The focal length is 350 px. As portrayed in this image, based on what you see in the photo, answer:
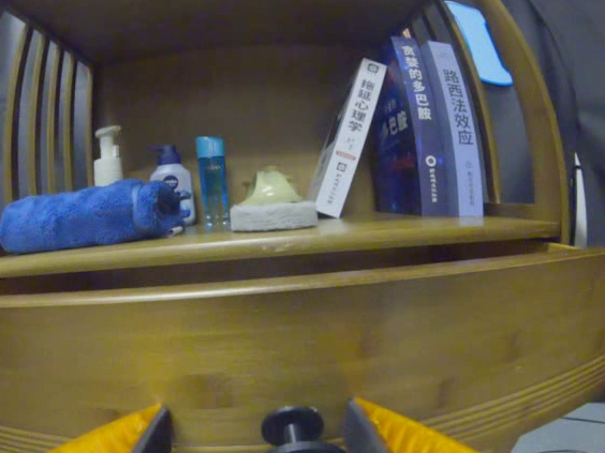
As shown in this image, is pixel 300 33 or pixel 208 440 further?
pixel 300 33

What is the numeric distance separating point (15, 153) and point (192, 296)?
0.34m

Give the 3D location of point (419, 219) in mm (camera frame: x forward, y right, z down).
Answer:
(346, 120, -12)

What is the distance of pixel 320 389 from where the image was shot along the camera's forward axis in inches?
5.44

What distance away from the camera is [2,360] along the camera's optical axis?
4.48 inches

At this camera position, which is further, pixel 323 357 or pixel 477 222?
pixel 477 222

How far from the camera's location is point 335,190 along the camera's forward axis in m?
0.42

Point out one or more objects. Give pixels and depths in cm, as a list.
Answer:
- sponge (274,215): 28.0 cm
- rolled blue towel (89,215): 25.3 cm
- wooden cabinet (251,17): 45.2 cm
- drawer (251,349): 13.4 cm
- countertop (422,229): 24.4 cm

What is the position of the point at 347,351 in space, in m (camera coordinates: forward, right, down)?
(0.140, 0.020, 0.060)

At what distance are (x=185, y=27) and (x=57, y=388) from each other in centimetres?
56.4

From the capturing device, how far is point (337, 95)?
58.6 centimetres

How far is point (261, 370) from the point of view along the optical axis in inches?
5.27

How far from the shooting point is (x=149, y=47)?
49.0 cm

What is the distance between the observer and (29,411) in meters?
0.11

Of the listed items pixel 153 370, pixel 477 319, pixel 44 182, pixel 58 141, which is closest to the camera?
pixel 153 370

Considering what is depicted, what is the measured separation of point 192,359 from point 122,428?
1.78 inches

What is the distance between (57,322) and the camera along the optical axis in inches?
4.72

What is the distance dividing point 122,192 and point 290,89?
1.340ft
